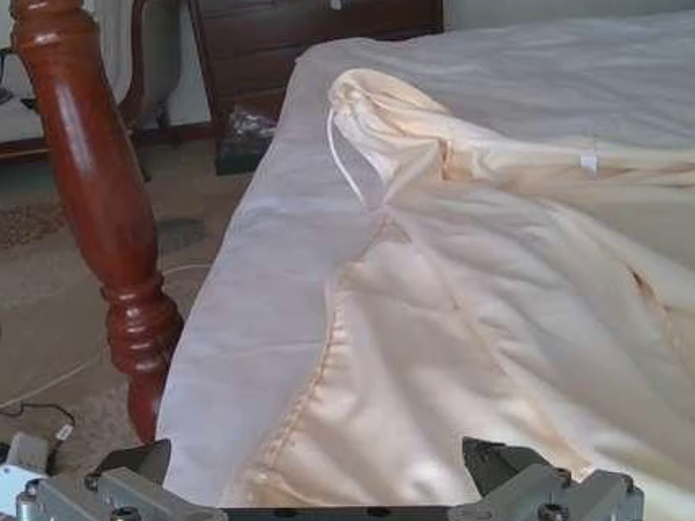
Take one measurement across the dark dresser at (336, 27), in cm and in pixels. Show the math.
Physical size ≈ 114.3 cm
Opposite edges: (200, 55), (441, 7)
Apparent size = √((441 - 200)² + (55 - 7)²) = 246 px
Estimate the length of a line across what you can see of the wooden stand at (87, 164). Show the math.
Physical size ≈ 8.8 cm
Opposite edges: (55, 174), (133, 150)
Apparent size = √((133 - 55)² + (174 - 150)²) = 82 px
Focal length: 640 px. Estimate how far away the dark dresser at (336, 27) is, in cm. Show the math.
Distance = focal length × physical size / apparent size = 640 × 114.3 / 246 = 297.4 cm
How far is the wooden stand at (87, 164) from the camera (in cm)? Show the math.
Distance = focal length × physical size / apparent size = 640 × 8.8 / 82 = 68.7 cm
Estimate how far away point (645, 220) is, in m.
0.520
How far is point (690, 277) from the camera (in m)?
0.396
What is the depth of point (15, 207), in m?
3.065
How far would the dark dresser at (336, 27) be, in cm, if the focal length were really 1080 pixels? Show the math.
Distance = focal length × physical size / apparent size = 1080 × 114.3 / 246 = 501.8 cm
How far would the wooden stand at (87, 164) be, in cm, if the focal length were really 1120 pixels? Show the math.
Distance = focal length × physical size / apparent size = 1120 × 8.8 / 82 = 120.2 cm
